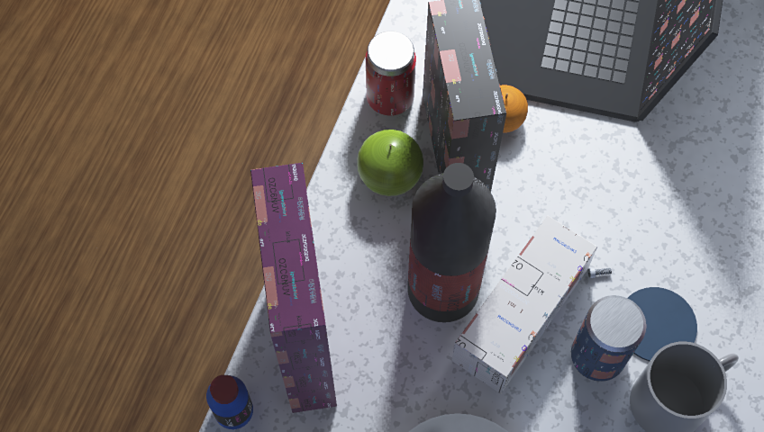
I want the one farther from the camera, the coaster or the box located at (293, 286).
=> the coaster
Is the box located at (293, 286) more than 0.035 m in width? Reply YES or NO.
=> YES
